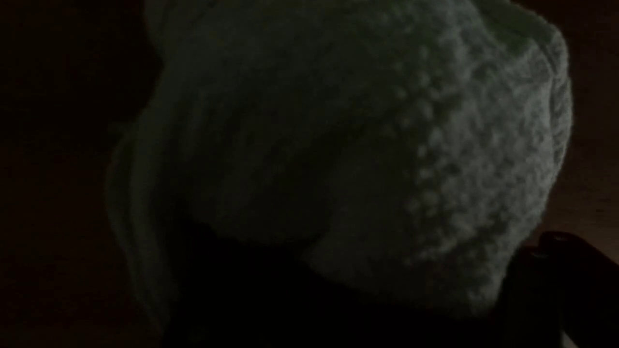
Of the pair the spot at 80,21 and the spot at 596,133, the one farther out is the spot at 596,133.
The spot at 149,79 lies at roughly 20 cm from the camera.
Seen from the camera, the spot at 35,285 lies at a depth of 26 cm.
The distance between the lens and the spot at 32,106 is 20 cm.
